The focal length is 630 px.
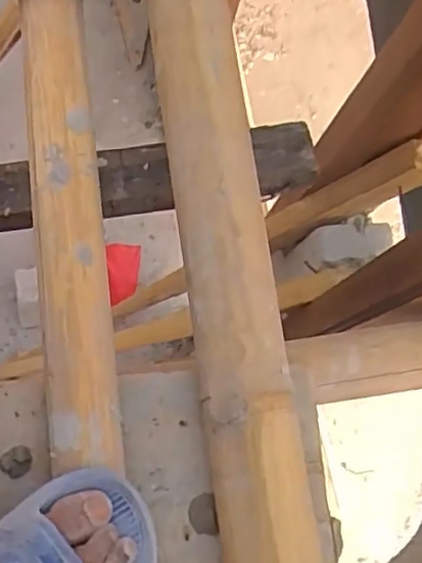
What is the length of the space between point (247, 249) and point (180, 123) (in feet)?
0.440

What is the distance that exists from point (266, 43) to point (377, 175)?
1.731 m

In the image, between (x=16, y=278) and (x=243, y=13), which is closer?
(x=16, y=278)

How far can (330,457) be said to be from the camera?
2.137 m

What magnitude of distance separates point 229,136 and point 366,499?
189.5cm

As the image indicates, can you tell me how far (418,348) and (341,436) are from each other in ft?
5.467

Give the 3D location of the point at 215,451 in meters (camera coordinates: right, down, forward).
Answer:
(0.002, 0.126, 0.464)

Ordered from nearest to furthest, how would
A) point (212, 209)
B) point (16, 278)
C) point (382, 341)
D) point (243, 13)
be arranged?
point (212, 209) → point (382, 341) → point (16, 278) → point (243, 13)

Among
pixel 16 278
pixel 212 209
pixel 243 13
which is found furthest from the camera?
pixel 243 13

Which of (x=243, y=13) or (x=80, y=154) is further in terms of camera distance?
(x=243, y=13)

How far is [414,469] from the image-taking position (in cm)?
212.2

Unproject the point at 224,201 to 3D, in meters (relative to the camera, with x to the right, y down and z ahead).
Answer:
(0.008, -0.059, 0.482)

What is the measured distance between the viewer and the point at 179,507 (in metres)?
0.500

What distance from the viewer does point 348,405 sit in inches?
86.22

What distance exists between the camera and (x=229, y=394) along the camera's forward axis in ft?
1.516

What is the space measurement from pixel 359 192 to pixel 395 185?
0.149 ft

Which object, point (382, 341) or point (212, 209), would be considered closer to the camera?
point (212, 209)

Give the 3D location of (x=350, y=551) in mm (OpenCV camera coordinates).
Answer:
(440, 869, 2054)

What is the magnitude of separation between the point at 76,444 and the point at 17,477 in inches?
3.06

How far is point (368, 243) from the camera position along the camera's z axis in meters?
0.837

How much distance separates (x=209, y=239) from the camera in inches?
19.00

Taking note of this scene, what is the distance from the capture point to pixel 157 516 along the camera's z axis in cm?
49.6

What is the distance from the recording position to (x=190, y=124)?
1.707ft
